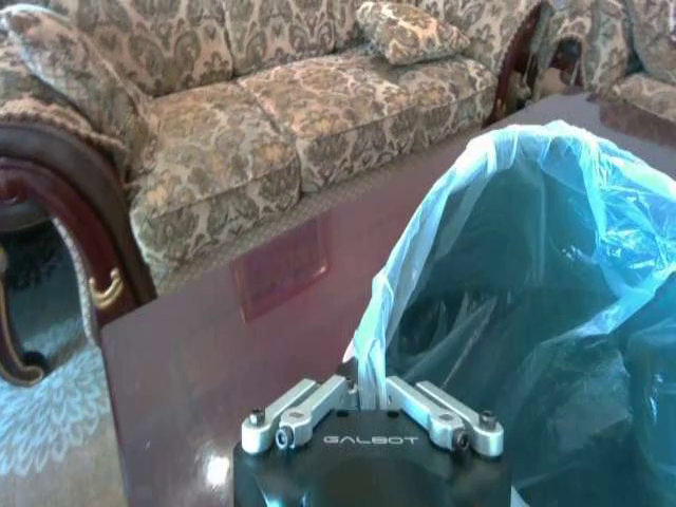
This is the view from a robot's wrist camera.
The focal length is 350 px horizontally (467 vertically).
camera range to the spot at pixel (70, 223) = 0.89m
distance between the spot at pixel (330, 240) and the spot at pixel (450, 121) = 1.01m
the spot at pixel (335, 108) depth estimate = 1.27m
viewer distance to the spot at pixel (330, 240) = 0.76m
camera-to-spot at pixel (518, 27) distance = 1.58m
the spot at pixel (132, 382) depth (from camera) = 0.55m
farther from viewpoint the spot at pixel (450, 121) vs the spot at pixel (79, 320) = the spot at pixel (450, 121)
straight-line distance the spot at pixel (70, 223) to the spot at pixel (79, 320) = 0.47m
